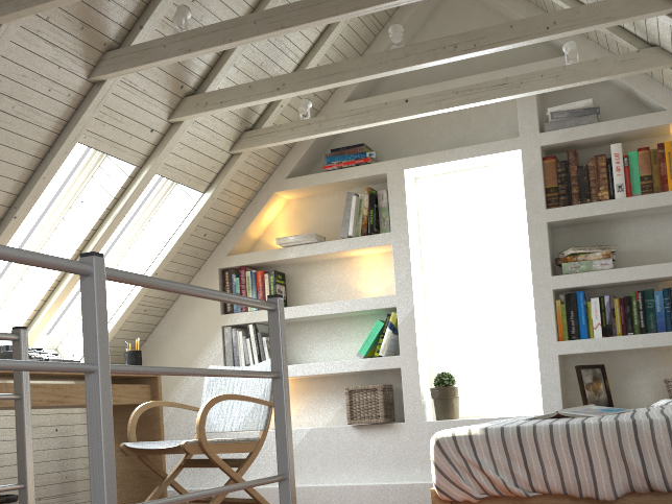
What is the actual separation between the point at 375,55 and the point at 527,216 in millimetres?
1304

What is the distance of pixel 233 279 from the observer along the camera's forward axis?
523 cm

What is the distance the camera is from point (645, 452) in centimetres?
257

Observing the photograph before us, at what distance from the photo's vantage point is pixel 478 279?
5.08 m

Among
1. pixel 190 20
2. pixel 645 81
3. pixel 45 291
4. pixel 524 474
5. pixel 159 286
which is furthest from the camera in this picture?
pixel 645 81

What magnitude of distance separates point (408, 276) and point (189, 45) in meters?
1.89

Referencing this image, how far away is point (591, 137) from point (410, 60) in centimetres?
128

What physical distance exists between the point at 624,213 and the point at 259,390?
1969 mm

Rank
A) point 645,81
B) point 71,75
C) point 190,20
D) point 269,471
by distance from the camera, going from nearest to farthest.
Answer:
point 71,75 → point 190,20 → point 645,81 → point 269,471

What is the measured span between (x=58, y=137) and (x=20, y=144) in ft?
0.59

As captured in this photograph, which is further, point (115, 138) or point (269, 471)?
point (269, 471)

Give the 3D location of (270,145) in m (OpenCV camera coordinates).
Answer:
(-0.33, -0.53, 4.66)

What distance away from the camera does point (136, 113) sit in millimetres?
3960

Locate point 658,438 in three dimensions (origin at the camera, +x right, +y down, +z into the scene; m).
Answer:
(0.89, 0.52, 2.57)

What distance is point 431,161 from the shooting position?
4892mm

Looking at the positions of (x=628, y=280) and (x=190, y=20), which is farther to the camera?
(x=628, y=280)

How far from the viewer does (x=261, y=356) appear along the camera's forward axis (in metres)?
5.09

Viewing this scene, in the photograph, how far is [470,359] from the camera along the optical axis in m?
5.03

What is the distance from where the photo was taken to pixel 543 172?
469 centimetres

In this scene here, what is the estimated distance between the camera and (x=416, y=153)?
16.9 feet

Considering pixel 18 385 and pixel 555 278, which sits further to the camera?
pixel 555 278

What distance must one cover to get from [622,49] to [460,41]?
1.13 m

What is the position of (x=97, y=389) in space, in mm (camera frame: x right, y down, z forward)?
(-402, 231, 1511)
